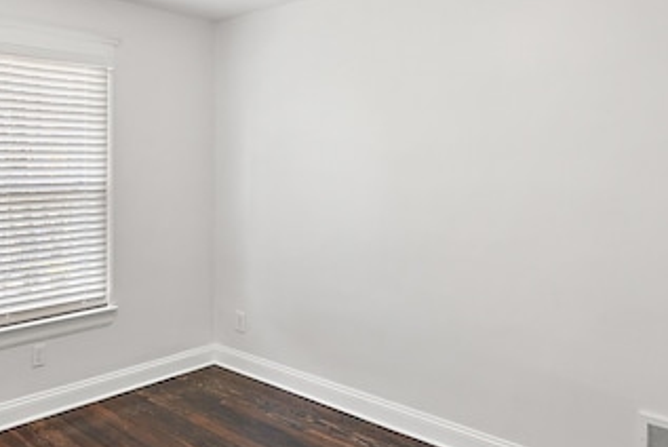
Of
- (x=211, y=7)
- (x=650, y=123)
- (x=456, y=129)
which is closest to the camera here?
(x=650, y=123)

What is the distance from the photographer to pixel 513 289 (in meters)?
3.06

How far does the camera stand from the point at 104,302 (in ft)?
12.0

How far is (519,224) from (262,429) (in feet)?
5.76

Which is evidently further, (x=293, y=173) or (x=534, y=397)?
(x=293, y=173)

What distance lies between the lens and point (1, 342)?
3139 millimetres

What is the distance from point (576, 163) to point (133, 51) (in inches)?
104

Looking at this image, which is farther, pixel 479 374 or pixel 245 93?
pixel 245 93

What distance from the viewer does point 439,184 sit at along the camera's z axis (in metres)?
3.26

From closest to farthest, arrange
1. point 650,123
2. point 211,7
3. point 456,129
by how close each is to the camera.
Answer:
point 650,123 → point 456,129 → point 211,7

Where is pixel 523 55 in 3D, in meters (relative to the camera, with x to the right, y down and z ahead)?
(0.89, -0.81, 2.93)

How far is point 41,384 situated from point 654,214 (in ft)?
10.7

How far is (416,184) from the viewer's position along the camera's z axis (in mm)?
3334

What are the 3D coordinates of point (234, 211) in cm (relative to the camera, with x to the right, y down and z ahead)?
(-73, -9, 421)

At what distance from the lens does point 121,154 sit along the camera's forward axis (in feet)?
12.0

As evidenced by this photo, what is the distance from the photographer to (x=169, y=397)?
12.2 feet

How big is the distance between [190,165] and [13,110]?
1.33 meters

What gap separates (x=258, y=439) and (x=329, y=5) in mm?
2540

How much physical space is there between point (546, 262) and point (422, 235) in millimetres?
642

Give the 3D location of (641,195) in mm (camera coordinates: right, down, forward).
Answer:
(1270, -136, 2704)

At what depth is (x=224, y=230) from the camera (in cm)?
429

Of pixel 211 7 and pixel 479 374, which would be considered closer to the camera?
pixel 479 374

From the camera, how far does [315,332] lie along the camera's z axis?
3.84 metres
